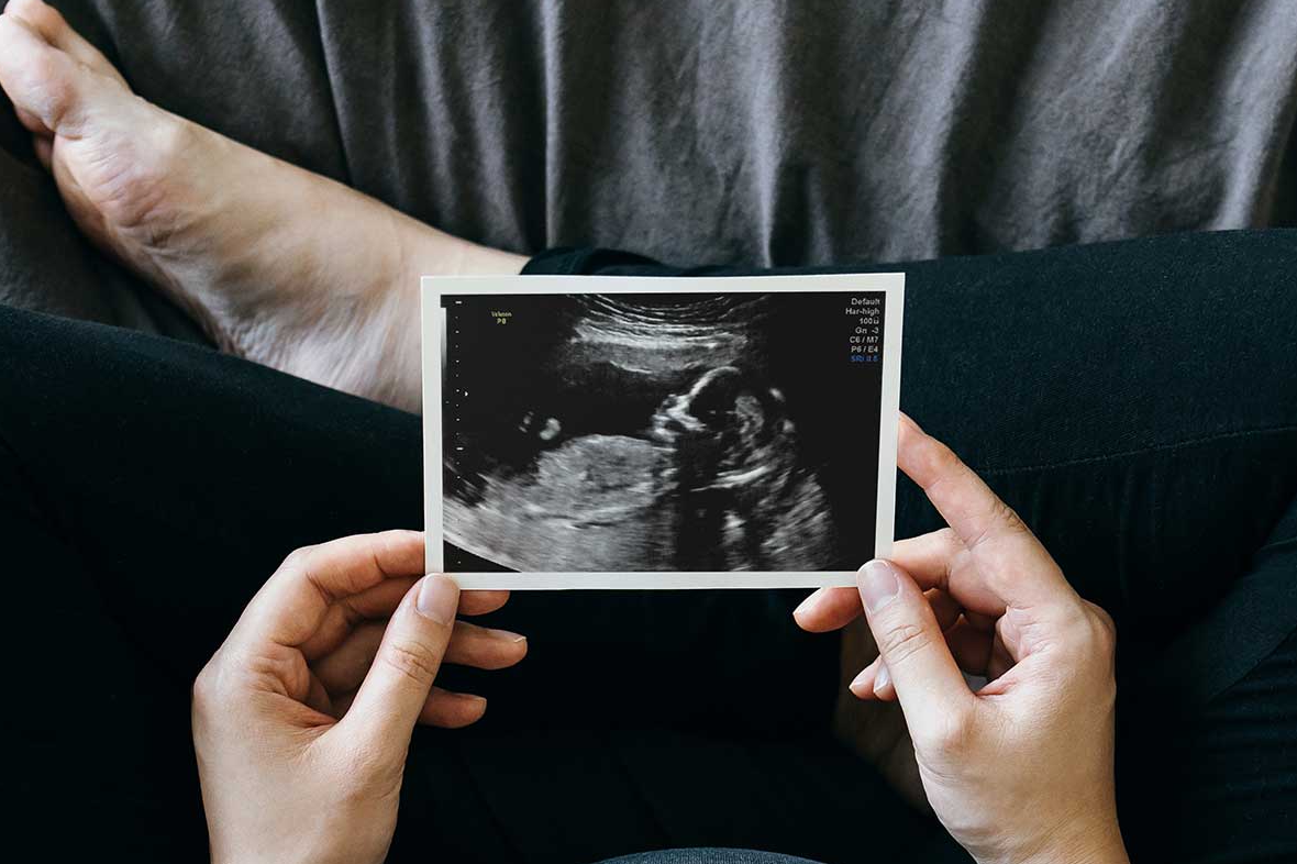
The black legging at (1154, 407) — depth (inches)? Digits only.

24.8

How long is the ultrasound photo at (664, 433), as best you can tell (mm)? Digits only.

149

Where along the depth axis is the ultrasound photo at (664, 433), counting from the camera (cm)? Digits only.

60.0

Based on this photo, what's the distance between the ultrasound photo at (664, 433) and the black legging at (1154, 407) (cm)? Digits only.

17.2

